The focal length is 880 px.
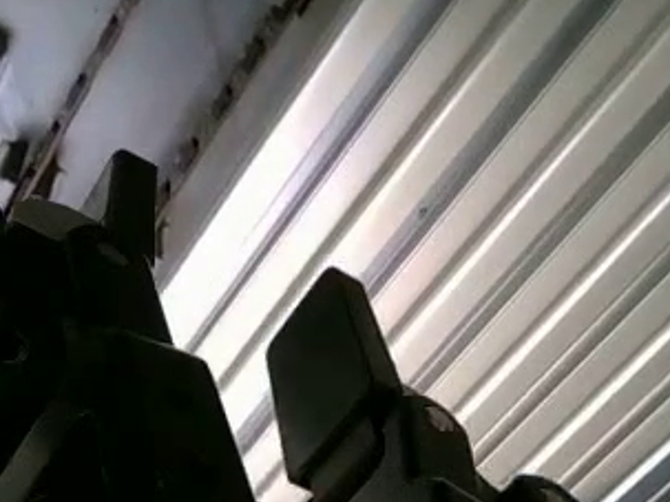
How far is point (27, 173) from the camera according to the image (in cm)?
23.7

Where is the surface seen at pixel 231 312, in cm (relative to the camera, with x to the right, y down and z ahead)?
(-3.5, 2.1, 28.8)

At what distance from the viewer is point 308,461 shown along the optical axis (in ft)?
0.416

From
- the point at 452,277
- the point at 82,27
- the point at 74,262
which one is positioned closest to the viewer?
the point at 74,262

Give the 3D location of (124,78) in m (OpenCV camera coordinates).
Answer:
(-0.058, -0.048, 0.238)

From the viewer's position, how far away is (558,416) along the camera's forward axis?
333 mm

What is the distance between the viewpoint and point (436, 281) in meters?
0.297

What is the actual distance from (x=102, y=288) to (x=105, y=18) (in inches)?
5.75

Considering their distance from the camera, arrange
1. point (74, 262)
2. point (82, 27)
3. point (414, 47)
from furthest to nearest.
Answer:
point (414, 47) → point (82, 27) → point (74, 262)

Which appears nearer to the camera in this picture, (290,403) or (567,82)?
(290,403)

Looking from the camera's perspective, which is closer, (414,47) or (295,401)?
(295,401)

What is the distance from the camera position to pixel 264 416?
1.021 feet

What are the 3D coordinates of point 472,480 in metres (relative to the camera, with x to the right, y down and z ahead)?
(0.017, 0.029, 0.114)

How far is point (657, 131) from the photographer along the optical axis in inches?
11.24

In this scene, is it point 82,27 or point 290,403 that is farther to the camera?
point 82,27

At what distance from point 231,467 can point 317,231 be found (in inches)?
7.89

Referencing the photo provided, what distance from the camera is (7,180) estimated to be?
0.237m

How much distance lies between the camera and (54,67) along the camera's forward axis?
23.2 cm

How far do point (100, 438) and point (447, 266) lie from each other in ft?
0.725

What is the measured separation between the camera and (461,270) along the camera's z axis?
29.7cm

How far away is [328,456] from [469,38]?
0.544 feet

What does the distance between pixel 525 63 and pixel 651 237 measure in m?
0.078

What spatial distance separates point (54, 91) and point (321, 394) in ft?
0.470
